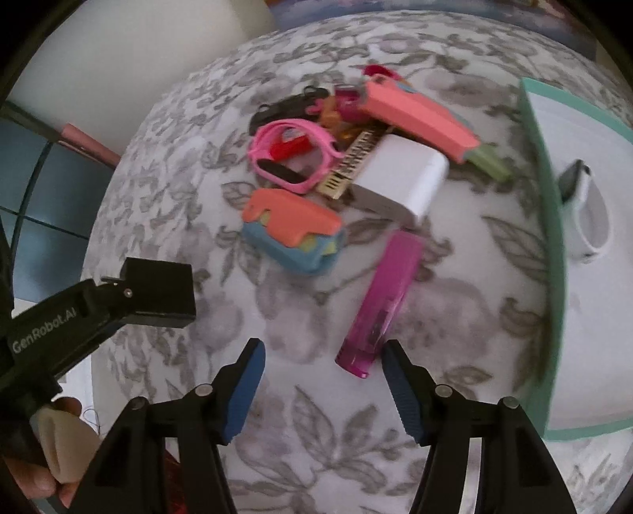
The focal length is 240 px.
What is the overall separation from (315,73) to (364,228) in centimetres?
20.5

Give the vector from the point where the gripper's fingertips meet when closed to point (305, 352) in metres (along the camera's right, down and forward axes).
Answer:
(-0.011, 0.008, 0.013)

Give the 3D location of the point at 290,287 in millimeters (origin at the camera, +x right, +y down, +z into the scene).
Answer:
(-19, 6, 155)

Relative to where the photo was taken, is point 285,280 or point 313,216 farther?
point 285,280

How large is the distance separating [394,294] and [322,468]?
4.68 inches

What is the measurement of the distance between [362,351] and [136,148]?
658 millimetres

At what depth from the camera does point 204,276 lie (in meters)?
0.190

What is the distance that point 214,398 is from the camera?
0.230ft

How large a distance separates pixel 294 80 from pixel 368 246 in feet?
0.728

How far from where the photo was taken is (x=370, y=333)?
4.68 inches

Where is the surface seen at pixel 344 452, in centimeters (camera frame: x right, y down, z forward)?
(1.4, 10.5, 11.9)

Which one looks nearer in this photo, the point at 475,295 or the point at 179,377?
the point at 475,295

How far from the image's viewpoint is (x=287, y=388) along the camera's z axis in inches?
5.59

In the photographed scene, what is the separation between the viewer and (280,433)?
137 millimetres

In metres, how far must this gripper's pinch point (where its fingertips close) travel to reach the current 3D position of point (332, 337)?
0.011

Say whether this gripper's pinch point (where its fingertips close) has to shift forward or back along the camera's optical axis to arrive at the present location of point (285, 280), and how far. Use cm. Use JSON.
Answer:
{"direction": "forward", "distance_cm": 2.8}

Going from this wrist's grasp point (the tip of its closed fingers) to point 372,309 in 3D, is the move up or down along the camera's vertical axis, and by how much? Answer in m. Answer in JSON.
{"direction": "up", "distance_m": 0.021}

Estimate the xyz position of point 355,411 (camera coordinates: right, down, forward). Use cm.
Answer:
(2.0, 7.6, 12.4)

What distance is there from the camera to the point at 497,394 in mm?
95

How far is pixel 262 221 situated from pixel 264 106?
11.9cm

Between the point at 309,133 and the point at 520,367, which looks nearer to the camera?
the point at 520,367

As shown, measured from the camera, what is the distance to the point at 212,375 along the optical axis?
0.548 feet

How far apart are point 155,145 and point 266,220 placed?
0.397 meters

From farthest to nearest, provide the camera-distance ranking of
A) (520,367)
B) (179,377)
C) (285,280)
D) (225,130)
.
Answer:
(225,130) → (179,377) → (285,280) → (520,367)

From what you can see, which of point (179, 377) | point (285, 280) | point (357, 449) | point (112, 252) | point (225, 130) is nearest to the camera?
point (357, 449)

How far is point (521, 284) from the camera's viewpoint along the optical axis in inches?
3.99

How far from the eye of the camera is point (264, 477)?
0.133m
